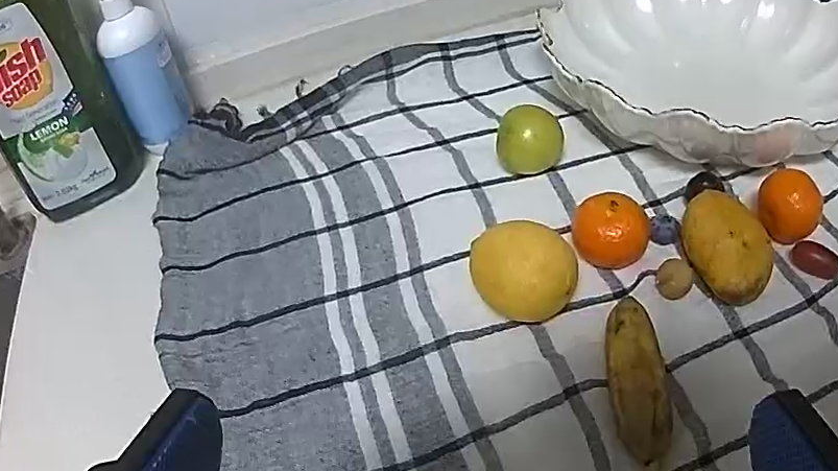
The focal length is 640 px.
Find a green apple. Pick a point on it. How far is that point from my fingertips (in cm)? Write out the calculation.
Where the fingertips would meet: pixel (484, 378), depth ~ 13.1 cm
Green apple: pixel (528, 140), depth ~ 43.6 cm
Ahead = object depth - fingertip depth = 43.6 - 13.1 = 30.5 cm
Right of the fingertips ~ 3.0 cm
Down from the fingertips ~ -8.3 cm
Straight-line distance = sqrt(ahead**2 + right**2 + down**2) = sqrt(30.5**2 + 3.0**2 + (-8.3)**2) = 31.8 cm
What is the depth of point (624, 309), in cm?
33.9
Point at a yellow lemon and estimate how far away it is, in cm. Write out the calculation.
Location: (523, 269)
Opposite edges: (470, 272), (579, 272)
Size in pixels = 579 - 470 = 109 px
True size ~ 5.9 cm
Depth = focal length * true size / size in pixels = 640 * 5.9 / 109 = 34.6 cm
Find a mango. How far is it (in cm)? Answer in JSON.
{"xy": [726, 248], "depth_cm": 34.9}
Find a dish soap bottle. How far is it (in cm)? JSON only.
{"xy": [28, 88], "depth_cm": 40.4}
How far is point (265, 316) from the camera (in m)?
0.386
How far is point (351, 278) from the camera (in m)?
0.405
